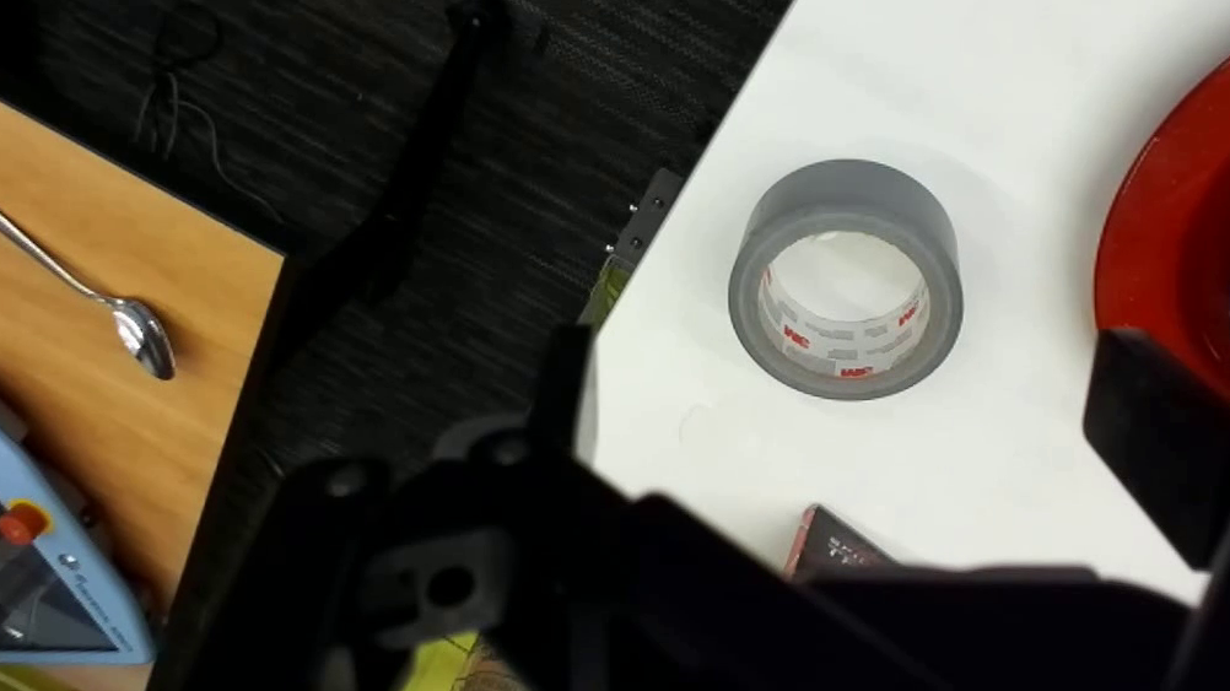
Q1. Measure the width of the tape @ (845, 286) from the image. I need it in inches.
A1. 3.9 in

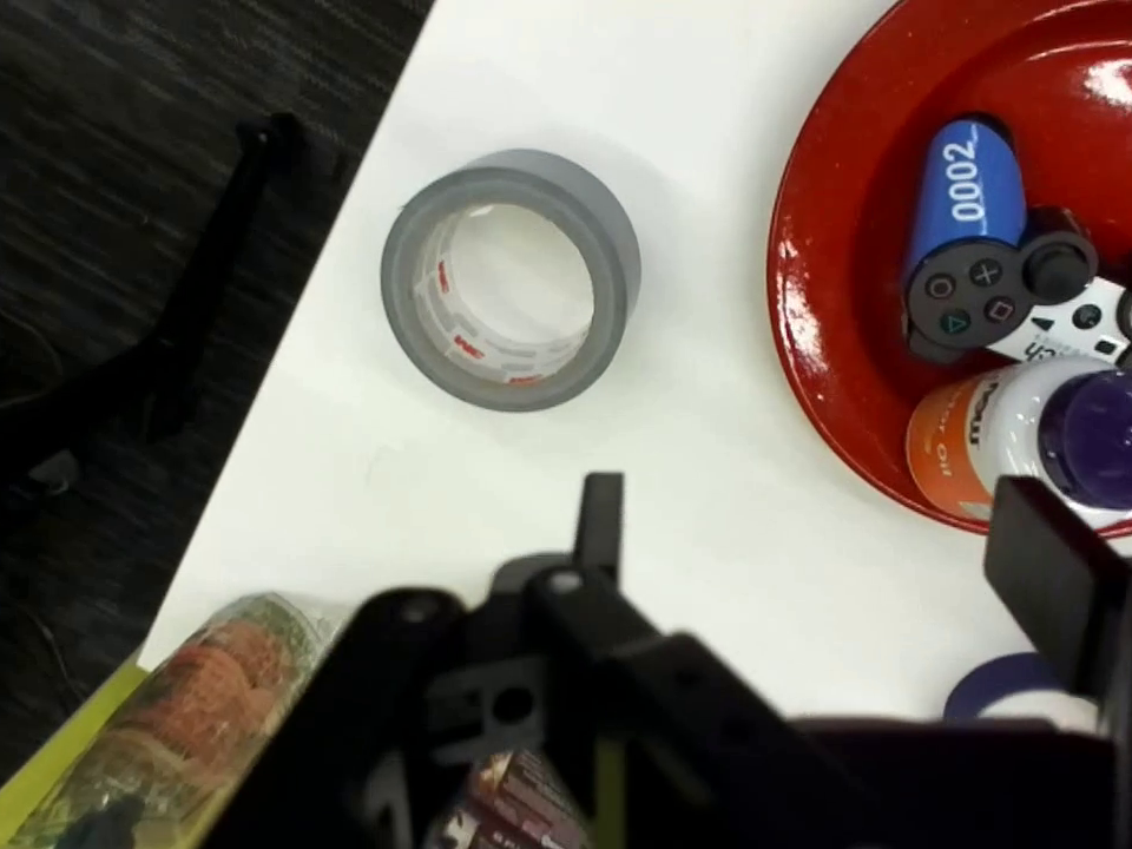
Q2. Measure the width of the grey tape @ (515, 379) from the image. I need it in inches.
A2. 4.3 in

